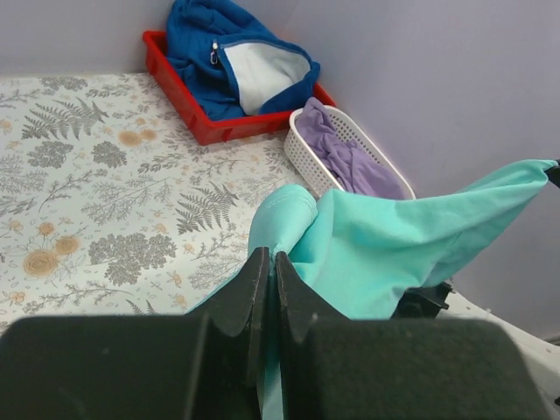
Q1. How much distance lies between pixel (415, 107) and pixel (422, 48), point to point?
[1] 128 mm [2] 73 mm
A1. [1]

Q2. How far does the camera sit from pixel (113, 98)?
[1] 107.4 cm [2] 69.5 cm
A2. [2]

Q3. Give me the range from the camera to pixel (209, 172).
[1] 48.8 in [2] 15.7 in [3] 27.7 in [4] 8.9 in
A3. [3]

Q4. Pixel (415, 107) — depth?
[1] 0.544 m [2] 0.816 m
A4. [2]

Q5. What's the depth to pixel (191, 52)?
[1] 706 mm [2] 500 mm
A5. [1]

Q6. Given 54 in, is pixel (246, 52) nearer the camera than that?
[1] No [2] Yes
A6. [2]

